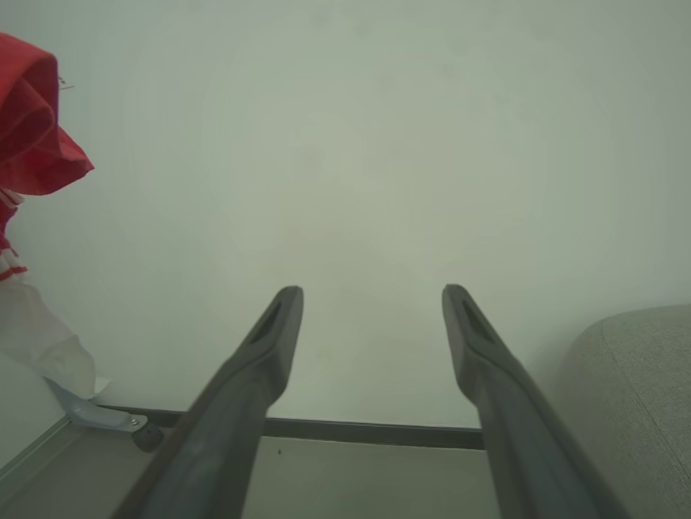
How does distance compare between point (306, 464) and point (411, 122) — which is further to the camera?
point (306, 464)

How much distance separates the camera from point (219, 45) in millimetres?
483

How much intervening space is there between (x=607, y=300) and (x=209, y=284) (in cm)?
63.5

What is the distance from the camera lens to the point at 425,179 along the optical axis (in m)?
0.467

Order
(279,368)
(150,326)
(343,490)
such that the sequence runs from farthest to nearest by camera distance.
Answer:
(150,326) > (343,490) > (279,368)

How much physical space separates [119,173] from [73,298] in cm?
32.0

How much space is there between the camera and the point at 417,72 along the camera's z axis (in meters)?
0.425

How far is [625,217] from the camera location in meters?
0.406

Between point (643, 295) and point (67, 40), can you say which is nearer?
point (643, 295)

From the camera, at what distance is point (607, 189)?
401 millimetres

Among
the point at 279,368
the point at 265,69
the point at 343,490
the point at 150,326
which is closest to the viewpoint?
the point at 279,368

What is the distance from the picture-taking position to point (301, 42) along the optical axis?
1.485 ft

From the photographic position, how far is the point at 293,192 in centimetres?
53.0

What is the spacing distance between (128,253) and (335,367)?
42.0 cm

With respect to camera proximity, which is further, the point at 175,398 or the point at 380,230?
the point at 175,398

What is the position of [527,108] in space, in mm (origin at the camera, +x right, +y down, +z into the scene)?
(215, -179, 400)

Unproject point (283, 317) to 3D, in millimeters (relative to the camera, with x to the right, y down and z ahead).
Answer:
(-17, 16, 101)

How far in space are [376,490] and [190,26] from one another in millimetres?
754

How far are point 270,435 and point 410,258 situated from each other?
0.510 metres

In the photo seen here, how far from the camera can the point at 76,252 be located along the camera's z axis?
69.8 centimetres

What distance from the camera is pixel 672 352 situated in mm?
295

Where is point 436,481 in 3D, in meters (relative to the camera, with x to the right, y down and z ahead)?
(0.158, 0.388, 0.568)

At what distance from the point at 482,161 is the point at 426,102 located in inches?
3.96
